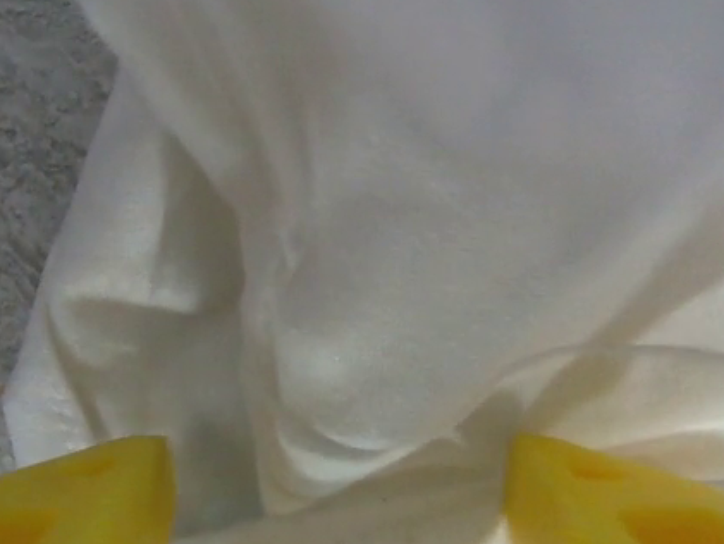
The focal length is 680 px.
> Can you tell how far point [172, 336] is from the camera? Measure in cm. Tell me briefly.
In camera coordinates, point [172, 336] has a depth of 10.1 cm.
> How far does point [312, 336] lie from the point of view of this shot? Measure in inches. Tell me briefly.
The z-distance from the camera to point [312, 336] is 2.7 in.
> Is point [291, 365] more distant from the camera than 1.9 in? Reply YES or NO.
YES.
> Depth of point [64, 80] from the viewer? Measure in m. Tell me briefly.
Point [64, 80] appears at a camera distance of 0.093 m.
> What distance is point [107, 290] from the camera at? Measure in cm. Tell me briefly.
The camera sees point [107, 290] at a depth of 9.1 cm.
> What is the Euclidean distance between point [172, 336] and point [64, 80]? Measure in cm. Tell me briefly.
Between point [172, 336] and point [64, 80], the distance is 4.1 cm.
